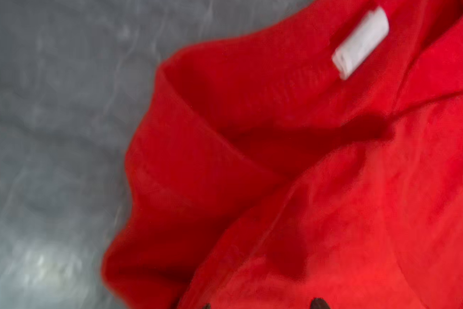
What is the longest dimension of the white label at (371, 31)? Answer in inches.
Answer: 1.2 inches
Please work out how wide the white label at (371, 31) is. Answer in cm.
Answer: 1.1 centimetres
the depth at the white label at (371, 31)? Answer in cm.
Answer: 9.6 centimetres
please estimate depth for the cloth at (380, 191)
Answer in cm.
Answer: 11.6 centimetres
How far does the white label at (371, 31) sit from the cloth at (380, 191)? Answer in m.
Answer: 0.065 metres
